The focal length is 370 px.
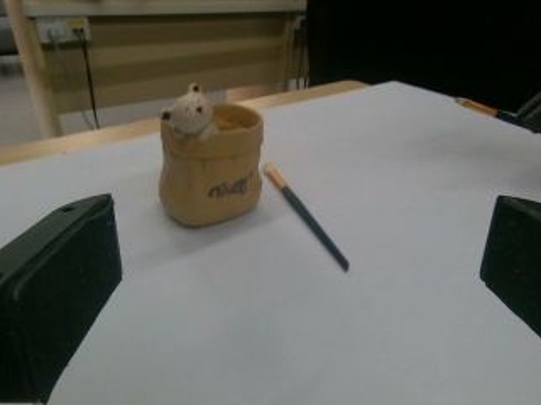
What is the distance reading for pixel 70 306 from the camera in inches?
2.78

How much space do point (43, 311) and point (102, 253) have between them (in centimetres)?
2.4

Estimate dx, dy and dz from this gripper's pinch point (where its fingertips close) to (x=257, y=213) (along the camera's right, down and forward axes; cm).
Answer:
(-1.8, 0.3, 19.2)

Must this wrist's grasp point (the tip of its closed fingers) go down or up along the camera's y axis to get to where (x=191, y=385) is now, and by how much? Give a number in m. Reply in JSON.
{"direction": "down", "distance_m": 0.084}

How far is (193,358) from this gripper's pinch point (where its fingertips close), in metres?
0.119

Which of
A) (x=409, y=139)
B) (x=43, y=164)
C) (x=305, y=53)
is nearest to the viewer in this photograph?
(x=43, y=164)

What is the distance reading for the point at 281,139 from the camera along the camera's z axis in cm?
44.2

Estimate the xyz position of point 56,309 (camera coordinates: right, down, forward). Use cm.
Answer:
(-3.9, 2.0, 6.6)

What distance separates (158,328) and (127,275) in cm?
4.9

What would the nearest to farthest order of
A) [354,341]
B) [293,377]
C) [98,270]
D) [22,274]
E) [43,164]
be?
[22,274]
[98,270]
[293,377]
[354,341]
[43,164]

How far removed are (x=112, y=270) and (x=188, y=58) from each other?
5.580 feet

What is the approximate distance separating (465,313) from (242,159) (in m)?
0.178

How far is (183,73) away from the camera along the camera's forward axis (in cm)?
164.3

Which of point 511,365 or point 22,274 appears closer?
point 22,274

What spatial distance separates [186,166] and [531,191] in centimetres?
33.6

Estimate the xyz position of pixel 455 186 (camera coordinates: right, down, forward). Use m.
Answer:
(0.183, -0.016, 0.366)

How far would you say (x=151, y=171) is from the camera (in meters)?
0.355

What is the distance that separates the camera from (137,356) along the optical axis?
0.189 metres

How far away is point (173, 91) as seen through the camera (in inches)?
65.41

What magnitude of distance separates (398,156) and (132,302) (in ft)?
1.070

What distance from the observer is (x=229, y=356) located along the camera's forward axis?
19.3 centimetres

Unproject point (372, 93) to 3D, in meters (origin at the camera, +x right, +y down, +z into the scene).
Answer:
(0.173, -0.185, 0.623)

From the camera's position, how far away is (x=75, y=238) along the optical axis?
0.073 meters

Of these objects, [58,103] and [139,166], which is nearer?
[139,166]

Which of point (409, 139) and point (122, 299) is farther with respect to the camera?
point (409, 139)

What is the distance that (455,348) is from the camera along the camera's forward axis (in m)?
0.206

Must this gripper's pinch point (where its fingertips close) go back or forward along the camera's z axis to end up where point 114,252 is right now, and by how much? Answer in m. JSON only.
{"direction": "back", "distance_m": 0.022}
